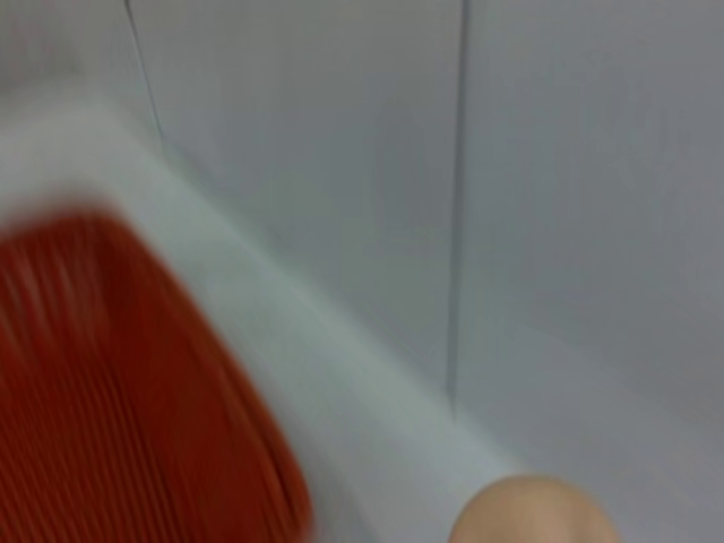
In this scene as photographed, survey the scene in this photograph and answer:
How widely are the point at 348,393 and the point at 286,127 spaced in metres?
0.206

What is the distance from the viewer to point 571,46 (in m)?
0.285

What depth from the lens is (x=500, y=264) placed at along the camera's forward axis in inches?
15.14

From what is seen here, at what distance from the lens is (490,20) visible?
0.310 meters

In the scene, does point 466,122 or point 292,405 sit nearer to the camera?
point 466,122

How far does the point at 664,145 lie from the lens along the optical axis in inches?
10.75

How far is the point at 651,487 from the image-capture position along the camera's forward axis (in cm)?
37.2

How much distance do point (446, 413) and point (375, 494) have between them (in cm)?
7.7

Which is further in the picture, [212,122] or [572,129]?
[212,122]

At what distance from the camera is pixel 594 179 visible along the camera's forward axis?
0.307 m

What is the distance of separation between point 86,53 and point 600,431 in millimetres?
660

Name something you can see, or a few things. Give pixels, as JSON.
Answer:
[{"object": "orange basket", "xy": [125, 396]}, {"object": "egg yolk pastry", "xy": [532, 511]}]

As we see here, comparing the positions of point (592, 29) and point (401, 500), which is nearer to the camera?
point (592, 29)

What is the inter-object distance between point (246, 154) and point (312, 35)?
17.7 cm

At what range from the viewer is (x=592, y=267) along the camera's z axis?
33.3 centimetres

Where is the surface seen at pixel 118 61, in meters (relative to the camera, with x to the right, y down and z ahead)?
(-0.254, -0.214, 0.699)

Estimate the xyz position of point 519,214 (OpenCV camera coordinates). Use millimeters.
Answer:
(77, -30, 354)

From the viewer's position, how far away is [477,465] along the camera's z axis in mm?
476
